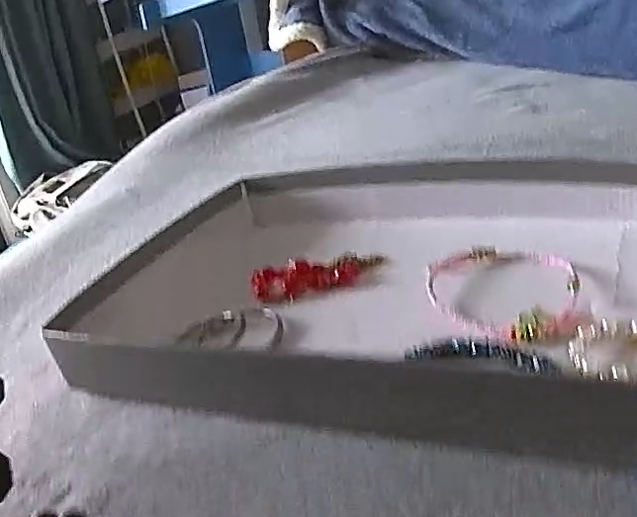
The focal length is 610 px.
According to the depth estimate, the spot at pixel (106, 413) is 27.4 centimetres from the camera.
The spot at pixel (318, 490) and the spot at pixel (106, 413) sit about 13.2 centimetres from each other.
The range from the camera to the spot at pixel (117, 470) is 23.3 centimetres.
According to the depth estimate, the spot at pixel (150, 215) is 53.8 centimetres from the camera.
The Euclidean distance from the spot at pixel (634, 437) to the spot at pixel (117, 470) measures 19.7 centimetres.
